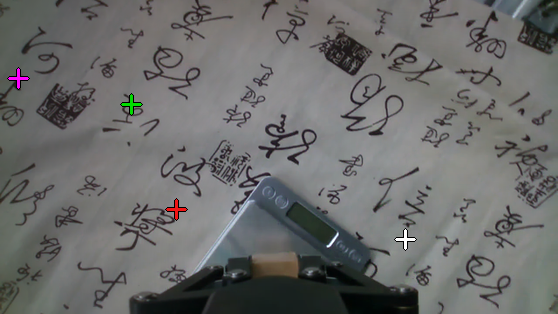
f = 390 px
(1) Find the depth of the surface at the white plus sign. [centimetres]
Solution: 32.0
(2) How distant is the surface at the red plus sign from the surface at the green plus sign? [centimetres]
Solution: 9.2
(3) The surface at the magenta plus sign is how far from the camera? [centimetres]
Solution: 31.4
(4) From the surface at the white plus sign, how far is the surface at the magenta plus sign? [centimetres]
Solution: 33.6
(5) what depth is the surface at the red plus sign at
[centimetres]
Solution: 31.6
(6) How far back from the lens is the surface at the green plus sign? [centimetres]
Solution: 31.6
